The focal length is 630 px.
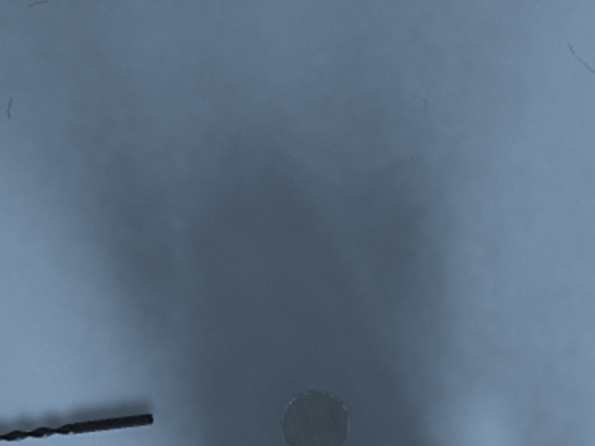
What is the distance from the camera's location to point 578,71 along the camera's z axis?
0.187 metres

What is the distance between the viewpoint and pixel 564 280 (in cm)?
19.1

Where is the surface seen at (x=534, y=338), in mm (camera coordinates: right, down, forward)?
(72, 35, 192)

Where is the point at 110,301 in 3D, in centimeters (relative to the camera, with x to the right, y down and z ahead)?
(-5.7, 2.4, 18.7)

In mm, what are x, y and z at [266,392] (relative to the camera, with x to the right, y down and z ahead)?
(-9, 52, 190)

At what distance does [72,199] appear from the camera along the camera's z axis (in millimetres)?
185

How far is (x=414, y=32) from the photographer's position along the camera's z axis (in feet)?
0.607

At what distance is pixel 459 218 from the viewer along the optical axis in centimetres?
18.9

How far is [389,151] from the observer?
0.187 metres

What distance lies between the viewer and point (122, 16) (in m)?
0.182

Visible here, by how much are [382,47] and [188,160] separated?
0.064 metres

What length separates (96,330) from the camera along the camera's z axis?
0.187 meters

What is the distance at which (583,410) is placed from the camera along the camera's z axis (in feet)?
0.636
